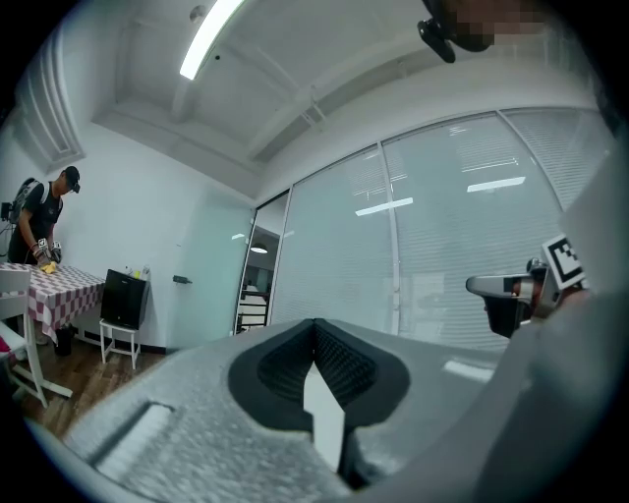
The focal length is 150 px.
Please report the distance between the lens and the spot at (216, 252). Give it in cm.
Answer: Depth: 183.2 centimeters.
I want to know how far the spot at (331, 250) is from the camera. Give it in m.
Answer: The camera is 1.117 meters from the spot at (331, 250).
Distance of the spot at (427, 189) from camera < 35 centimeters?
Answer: No
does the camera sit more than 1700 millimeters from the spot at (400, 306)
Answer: No
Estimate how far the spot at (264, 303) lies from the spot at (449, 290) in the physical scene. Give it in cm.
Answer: Somewhere around 257.2 centimeters.
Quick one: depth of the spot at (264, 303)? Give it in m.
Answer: About 2.476 meters from the camera.
